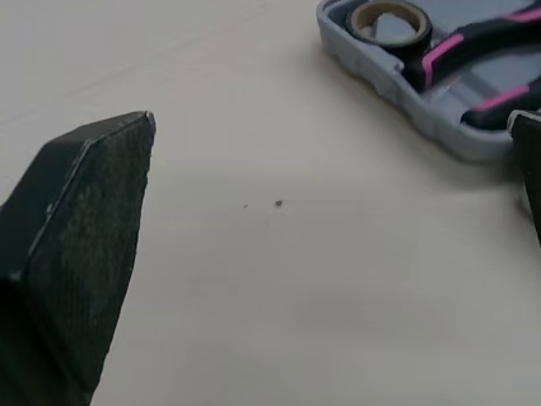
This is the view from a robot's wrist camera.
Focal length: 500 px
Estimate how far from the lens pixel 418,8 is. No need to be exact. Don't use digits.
Two hundred forty-three millimetres.
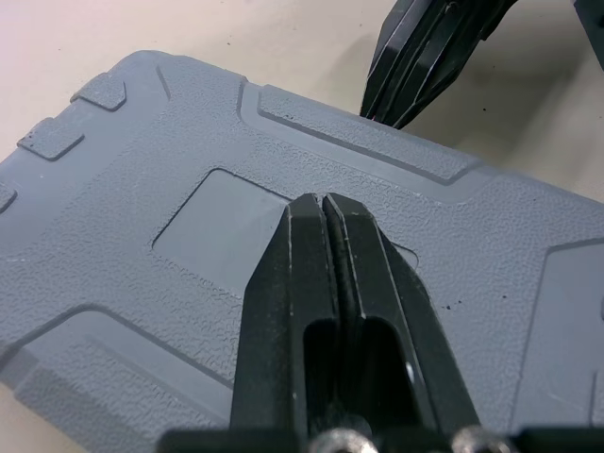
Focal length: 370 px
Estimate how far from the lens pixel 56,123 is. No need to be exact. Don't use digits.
One hundred thirty millimetres.
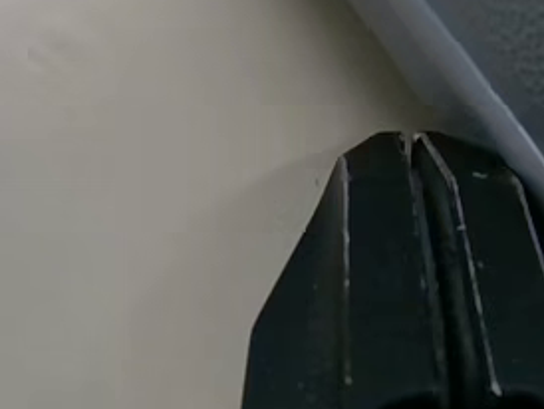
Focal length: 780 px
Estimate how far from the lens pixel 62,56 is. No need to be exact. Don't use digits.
One hundred thirteen millimetres.
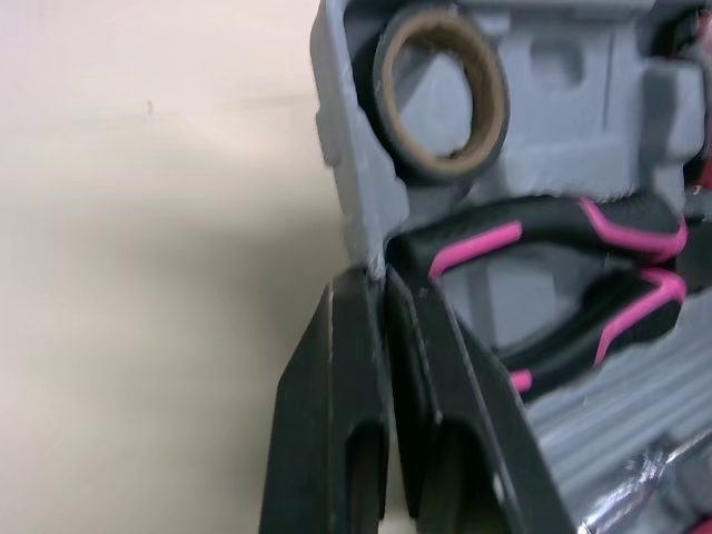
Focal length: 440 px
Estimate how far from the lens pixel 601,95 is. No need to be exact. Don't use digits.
One hundred forty-seven millimetres.
